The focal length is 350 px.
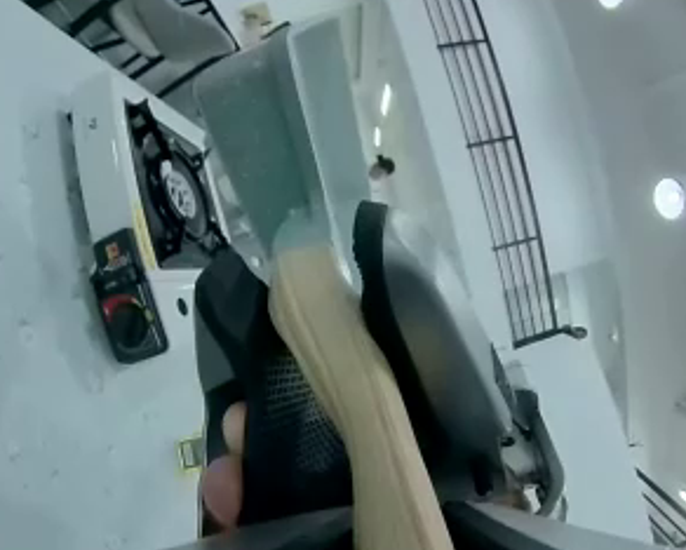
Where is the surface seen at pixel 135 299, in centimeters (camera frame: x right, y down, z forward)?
(-23.1, 2.3, 38.1)

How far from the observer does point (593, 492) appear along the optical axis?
1.799 metres

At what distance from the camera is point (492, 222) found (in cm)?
484.1

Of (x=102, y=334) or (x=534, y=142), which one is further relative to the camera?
(x=534, y=142)

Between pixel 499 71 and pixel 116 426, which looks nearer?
pixel 116 426

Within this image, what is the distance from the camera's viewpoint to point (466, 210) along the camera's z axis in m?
4.767

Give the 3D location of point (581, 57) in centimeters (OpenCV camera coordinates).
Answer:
(335.3, -341.2, 420.9)

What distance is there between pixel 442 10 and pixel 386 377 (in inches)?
231.19

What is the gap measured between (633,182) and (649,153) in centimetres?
50.1

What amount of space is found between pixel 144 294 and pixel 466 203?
16.019 feet

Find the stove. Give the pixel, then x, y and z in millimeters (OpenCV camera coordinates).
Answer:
(167, 191), at (-239, -116, 479)

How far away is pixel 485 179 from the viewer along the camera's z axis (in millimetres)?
4730

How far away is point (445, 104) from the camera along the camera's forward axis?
15.019 feet

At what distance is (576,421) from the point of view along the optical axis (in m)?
2.580

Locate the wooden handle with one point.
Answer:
(381, 497)

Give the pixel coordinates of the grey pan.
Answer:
(283, 144)

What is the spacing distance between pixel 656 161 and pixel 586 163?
3.604 ft

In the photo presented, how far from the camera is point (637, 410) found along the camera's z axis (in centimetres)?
452.3

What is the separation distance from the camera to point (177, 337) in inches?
15.92

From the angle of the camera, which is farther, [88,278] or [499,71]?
[499,71]
